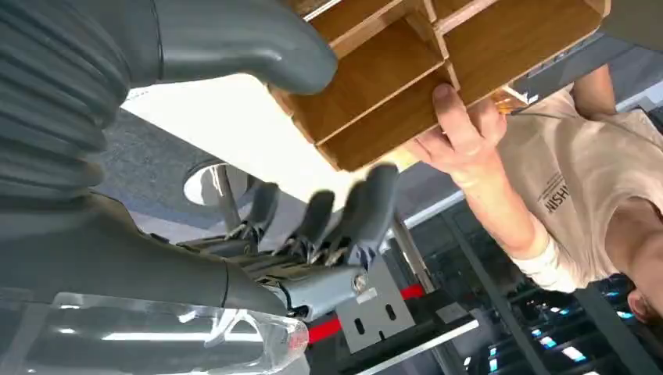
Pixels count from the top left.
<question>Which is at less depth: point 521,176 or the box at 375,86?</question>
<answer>The box at 375,86, I think.</answer>
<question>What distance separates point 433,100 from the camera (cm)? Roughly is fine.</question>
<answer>Its depth is about 23 cm.</answer>
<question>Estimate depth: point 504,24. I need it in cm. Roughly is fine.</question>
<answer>About 23 cm.</answer>
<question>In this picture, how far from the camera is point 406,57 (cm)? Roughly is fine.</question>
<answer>I'd estimate 22 cm.</answer>
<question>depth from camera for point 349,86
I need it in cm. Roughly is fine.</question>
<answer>Roughly 23 cm.</answer>
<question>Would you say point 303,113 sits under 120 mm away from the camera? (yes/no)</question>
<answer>No.</answer>
